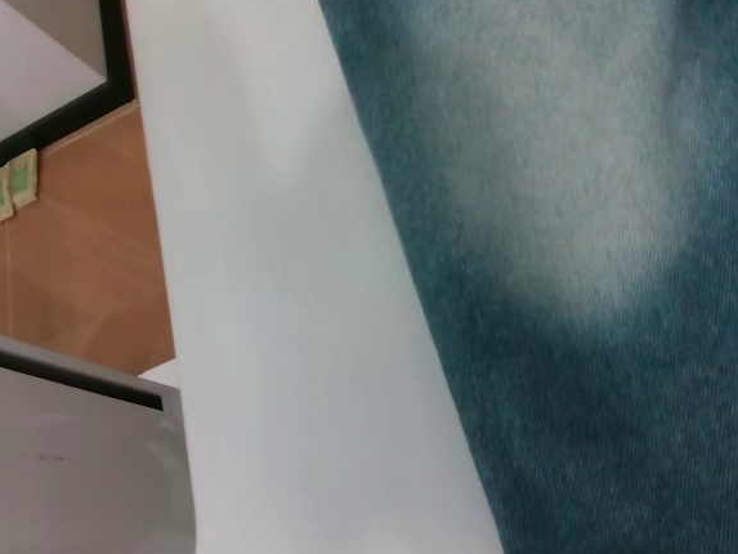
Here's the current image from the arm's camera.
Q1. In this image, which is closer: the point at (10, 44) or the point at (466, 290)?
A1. The point at (466, 290)

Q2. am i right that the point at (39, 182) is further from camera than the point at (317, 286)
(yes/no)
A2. Yes

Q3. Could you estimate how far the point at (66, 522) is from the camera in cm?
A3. 55.3 centimeters

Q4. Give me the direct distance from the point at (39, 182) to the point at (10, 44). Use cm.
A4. 28.1 centimeters

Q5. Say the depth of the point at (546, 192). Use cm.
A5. 25.0 centimeters

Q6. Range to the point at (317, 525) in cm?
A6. 25.2 centimeters

